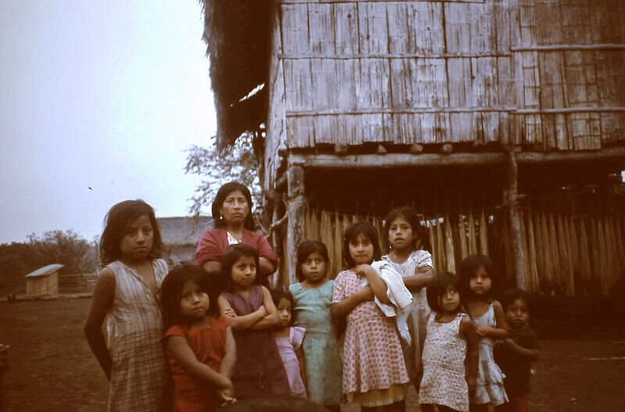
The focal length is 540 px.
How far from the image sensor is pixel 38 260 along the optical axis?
35.6m

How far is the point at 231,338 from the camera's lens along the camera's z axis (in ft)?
9.23

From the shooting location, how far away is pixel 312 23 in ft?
26.5

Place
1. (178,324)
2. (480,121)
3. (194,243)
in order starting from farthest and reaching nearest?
(194,243) > (480,121) > (178,324)

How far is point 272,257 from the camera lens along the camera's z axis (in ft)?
11.5

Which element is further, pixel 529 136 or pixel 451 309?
pixel 529 136

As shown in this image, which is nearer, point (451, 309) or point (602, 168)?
point (451, 309)

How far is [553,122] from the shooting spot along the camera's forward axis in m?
8.20

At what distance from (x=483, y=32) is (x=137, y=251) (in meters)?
7.07

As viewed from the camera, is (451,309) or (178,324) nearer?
(178,324)

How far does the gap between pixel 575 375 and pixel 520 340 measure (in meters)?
3.83

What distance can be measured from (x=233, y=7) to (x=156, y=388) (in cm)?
752

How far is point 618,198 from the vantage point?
9461 millimetres

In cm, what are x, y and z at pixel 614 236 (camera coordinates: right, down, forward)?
(485, 49, 871)

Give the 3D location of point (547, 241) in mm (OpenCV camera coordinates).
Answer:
(3693, 553, 8539)

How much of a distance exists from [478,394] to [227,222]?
1913mm

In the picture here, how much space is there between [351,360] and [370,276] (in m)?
0.53

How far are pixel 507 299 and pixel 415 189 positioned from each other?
656 centimetres

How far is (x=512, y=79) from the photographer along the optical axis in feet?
27.0

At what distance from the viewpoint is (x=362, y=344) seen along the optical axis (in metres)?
3.31

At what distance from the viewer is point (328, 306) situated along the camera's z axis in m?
3.42

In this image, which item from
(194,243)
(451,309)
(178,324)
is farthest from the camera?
(194,243)

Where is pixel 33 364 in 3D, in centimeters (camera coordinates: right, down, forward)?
(-457, 260, 891)
